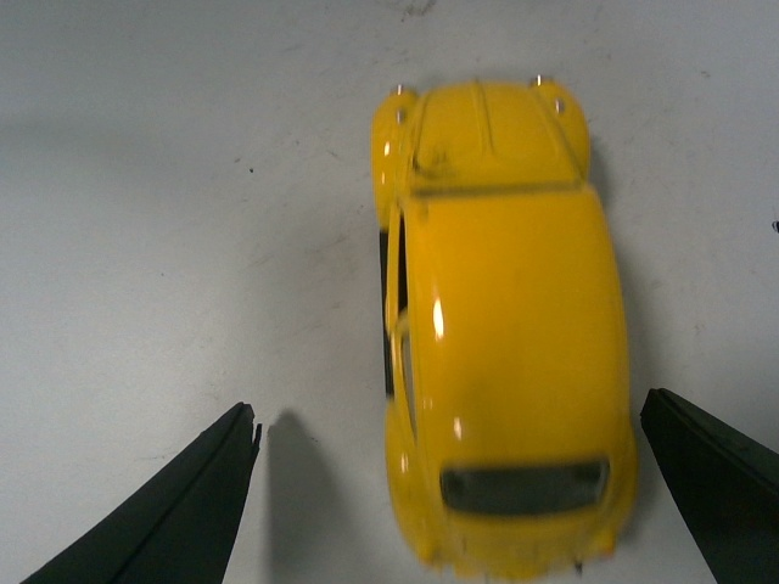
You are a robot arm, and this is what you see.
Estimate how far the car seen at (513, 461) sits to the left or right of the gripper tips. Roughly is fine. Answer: Right: 1 centimetre.
